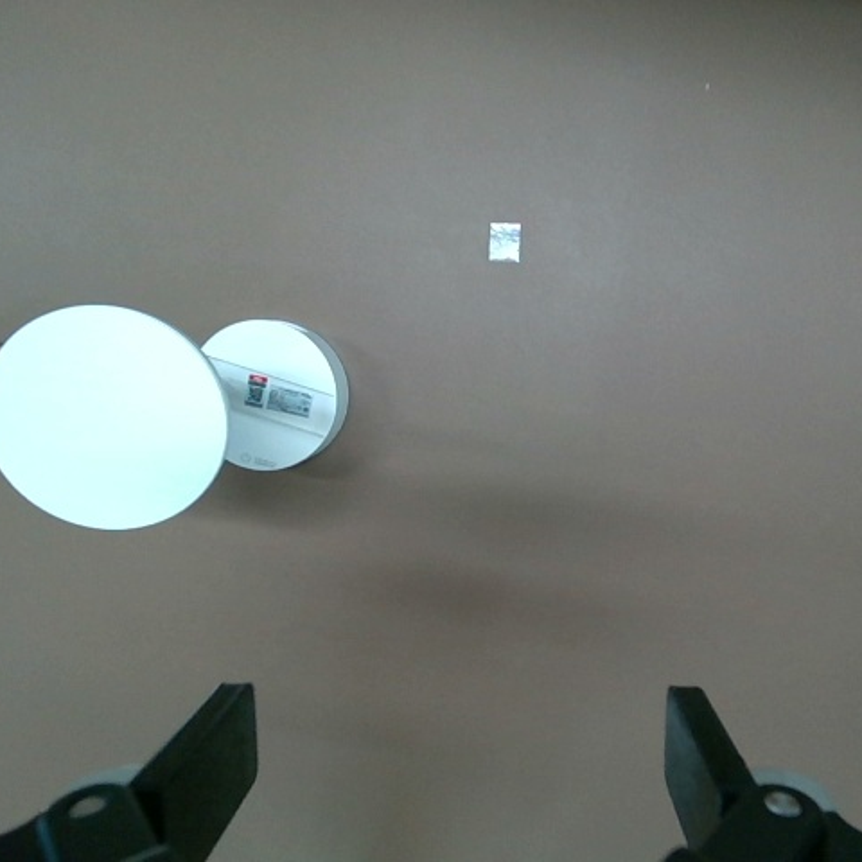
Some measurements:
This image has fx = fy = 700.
Q: The small white scrap at (x=507, y=241), left of the hand or right of it?
A: right
Q: Looking at this photo, what's the depth of the small white scrap at (x=507, y=241)?
A: 0.550 m
